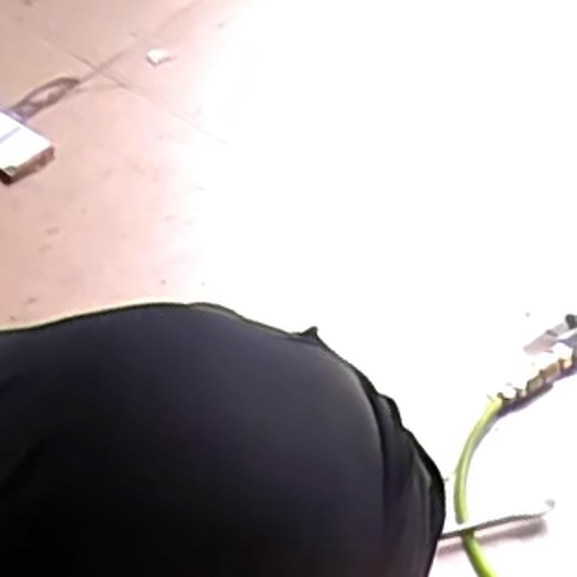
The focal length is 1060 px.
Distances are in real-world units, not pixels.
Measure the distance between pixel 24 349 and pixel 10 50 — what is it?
42.24 inches

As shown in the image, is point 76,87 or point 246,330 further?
point 76,87

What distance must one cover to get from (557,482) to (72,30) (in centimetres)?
80.2

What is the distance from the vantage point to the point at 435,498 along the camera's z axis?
36.4 centimetres

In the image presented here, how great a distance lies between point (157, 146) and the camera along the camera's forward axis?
3.699ft

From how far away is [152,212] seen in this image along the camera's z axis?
1.084 m

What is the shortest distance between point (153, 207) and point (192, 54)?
1.005 ft

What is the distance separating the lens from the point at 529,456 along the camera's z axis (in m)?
1.006

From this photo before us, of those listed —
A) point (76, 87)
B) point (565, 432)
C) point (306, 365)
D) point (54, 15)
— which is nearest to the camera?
point (306, 365)

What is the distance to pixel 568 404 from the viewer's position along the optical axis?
3.388ft

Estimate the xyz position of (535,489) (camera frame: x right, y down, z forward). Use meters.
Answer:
(0.233, 0.191, 1.032)

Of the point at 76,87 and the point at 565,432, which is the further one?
the point at 76,87

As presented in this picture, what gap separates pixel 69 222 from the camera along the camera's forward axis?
1080 mm

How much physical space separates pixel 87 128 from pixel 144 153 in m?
0.068

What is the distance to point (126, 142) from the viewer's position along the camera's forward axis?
1.115 metres

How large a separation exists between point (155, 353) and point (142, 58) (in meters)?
0.967

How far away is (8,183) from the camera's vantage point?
3.548ft

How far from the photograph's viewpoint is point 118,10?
4.190ft

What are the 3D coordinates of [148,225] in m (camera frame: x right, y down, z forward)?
(-0.142, -0.064, 1.067)

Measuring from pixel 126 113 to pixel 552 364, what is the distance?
518 mm

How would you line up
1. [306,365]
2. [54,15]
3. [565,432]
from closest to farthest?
[306,365], [565,432], [54,15]

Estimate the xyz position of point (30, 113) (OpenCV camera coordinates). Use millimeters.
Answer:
(-285, -194, 1157)

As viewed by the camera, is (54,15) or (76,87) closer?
(76,87)
